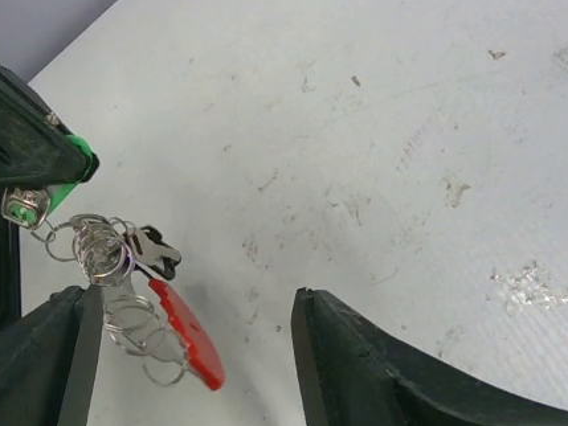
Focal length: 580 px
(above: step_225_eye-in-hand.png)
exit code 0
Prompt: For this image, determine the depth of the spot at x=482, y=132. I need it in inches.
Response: approximately 13.7 inches

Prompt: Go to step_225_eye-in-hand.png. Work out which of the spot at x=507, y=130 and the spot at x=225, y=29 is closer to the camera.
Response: the spot at x=507, y=130

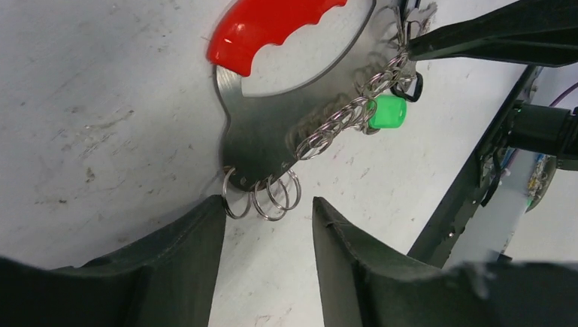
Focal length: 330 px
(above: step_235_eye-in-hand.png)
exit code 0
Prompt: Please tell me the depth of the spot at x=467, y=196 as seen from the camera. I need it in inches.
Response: approximately 17.2 inches

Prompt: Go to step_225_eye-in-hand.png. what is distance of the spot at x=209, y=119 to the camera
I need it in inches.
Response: approximately 19.1 inches

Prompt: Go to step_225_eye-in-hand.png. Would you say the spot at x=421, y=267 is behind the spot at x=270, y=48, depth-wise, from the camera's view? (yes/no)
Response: no

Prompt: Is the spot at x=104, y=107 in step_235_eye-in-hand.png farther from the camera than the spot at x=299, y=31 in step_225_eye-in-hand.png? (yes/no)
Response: no

